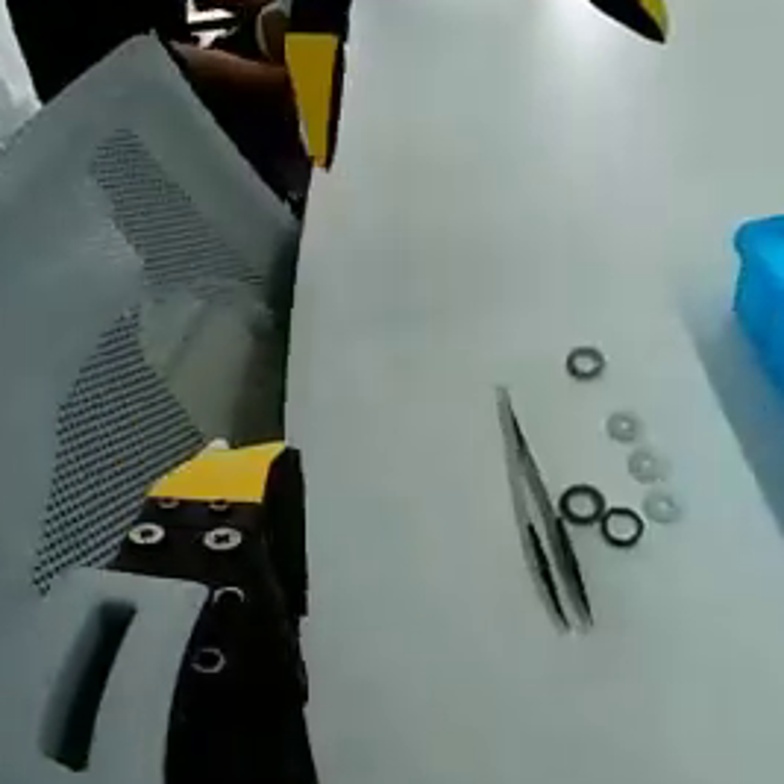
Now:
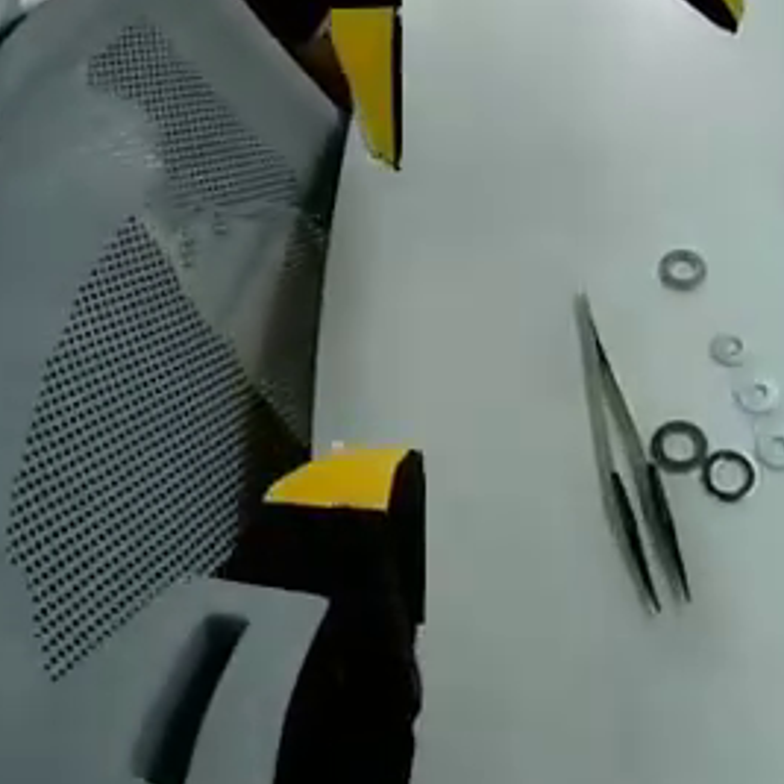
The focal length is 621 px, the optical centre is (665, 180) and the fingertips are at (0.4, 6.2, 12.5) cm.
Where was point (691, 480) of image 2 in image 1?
[592, 531]
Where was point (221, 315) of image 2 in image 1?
[195, 407]
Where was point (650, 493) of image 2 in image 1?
[559, 542]
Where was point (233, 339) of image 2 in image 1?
[204, 428]
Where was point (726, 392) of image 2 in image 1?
[621, 461]
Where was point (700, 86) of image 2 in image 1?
[607, 196]
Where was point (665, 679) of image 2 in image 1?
[572, 695]
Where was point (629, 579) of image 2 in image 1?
[544, 612]
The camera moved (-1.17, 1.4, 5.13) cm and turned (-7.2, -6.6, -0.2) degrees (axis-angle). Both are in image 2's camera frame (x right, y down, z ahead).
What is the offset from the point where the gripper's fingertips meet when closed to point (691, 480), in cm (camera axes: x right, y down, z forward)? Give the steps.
Same point in image 1: (592, 531)
Lens distortion: too large to triangulate
Depth by eye ≈ 18.6 cm
Right of the camera ≈ 0.9 cm
Down from the camera ≈ 9.8 cm
From the fingertips = (right, down, depth) - fingertips = (0.9, 9.8, 18.6) - (0.4, 6.2, 12.5) = (0.5, 3.6, 6.1) cm
Would closing now pinch that exact spot? no
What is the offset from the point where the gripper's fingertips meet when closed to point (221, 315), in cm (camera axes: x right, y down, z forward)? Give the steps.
Same point in image 1: (195, 407)
Lens distortion: too large to triangulate
Depth by eye ≈ 20.2 cm
Right of the camera ≈ -18.1 cm
Down from the camera ≈ 5.5 cm
From the fingertips = (right, down, depth) - fingertips = (-18.1, 5.5, 20.2) - (0.4, 6.2, 12.5) = (-18.5, -0.7, 7.7) cm
Would closing now pinch that exact spot? no
